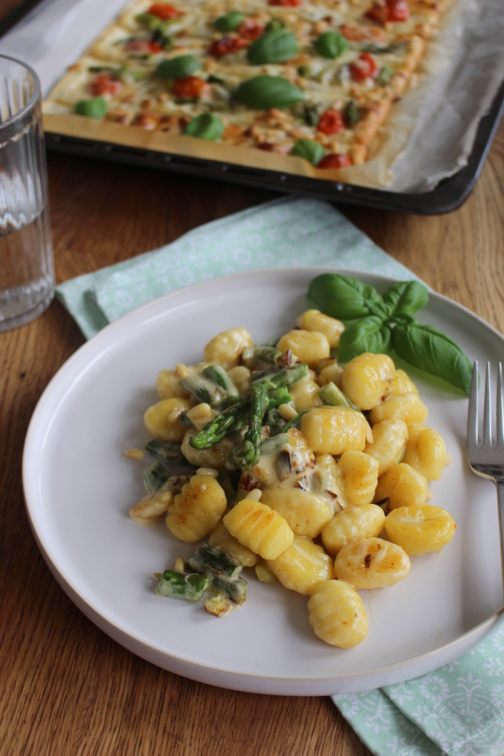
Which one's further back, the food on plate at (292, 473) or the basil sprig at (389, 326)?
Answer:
the basil sprig
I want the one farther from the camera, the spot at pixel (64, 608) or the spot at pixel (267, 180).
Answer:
the spot at pixel (267, 180)
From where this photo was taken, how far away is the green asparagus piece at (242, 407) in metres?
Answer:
0.585 metres
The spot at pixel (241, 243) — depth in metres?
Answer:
0.789 metres
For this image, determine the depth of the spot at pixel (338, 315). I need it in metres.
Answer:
0.669 metres
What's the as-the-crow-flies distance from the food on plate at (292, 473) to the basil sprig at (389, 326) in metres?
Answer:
0.147 metres
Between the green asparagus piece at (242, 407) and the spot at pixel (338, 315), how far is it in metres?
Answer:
0.112 metres
